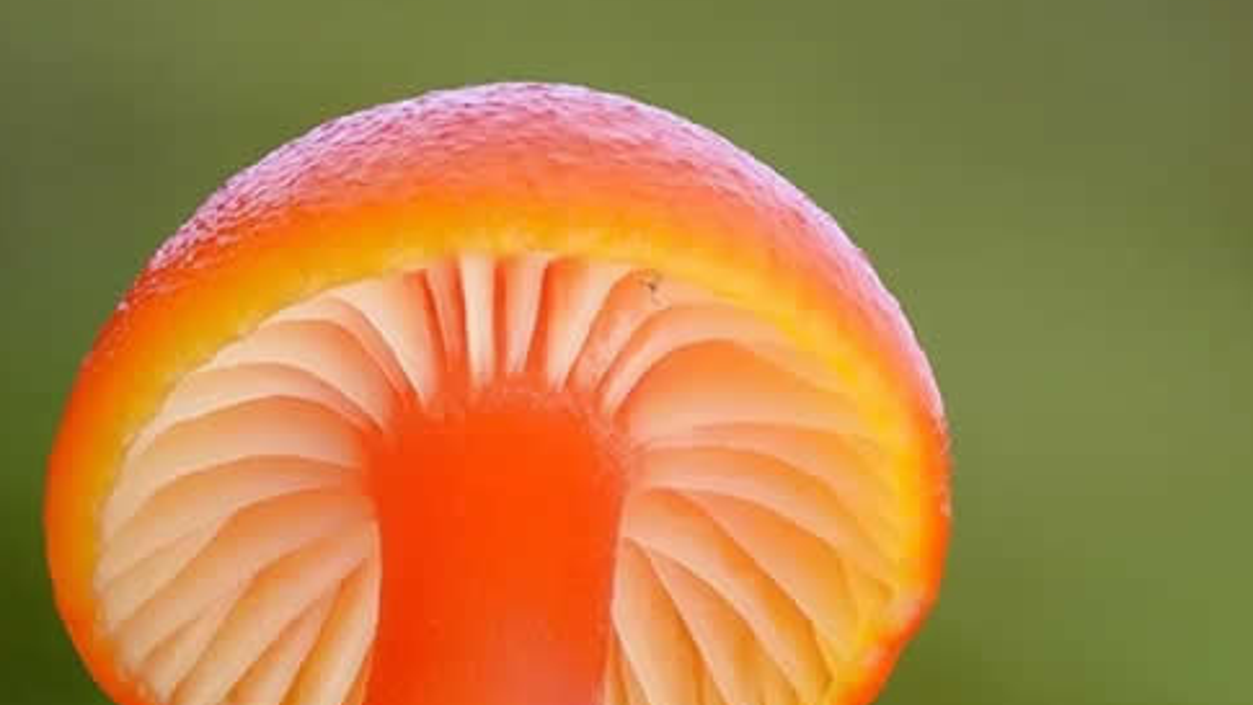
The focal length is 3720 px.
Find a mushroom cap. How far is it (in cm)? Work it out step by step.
Location: (455, 318)
Endpoints: (52, 450), (944, 435)
Size in pixels = √((944 − 52)² + (450 − 435)²) = 892 px
Physical size ≈ 1.7 cm
Distance = focal length × physical size ÷ size in pixels = 3720 × 1.7 ÷ 892 = 7.1 cm
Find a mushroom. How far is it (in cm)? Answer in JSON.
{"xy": [422, 633], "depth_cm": 6.9}
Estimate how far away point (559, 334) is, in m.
0.070
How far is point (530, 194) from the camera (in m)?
0.063
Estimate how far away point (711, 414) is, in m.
0.071
